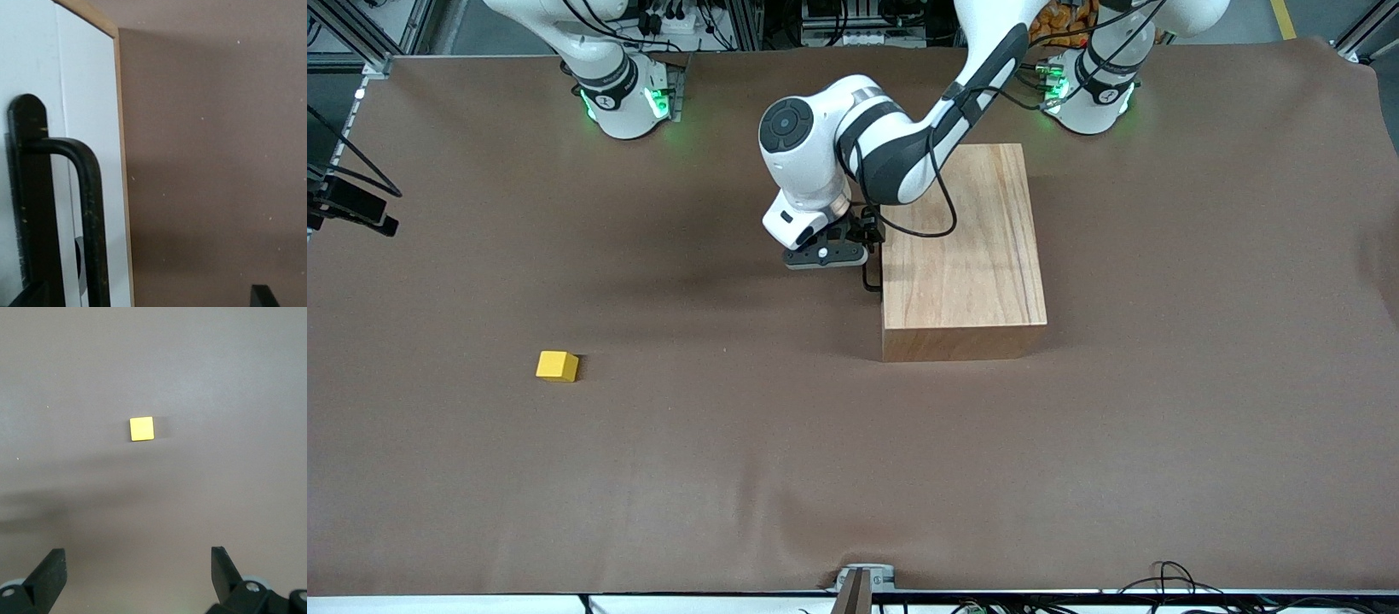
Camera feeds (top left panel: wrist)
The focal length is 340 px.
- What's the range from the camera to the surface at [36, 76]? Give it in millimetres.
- 180 millimetres
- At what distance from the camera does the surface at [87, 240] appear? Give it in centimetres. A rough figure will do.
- 16 centimetres
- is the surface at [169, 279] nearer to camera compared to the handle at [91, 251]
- No
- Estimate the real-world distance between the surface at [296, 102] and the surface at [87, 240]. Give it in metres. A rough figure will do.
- 0.22 metres
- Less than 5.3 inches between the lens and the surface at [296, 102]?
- No
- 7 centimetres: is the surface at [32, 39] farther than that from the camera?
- Yes
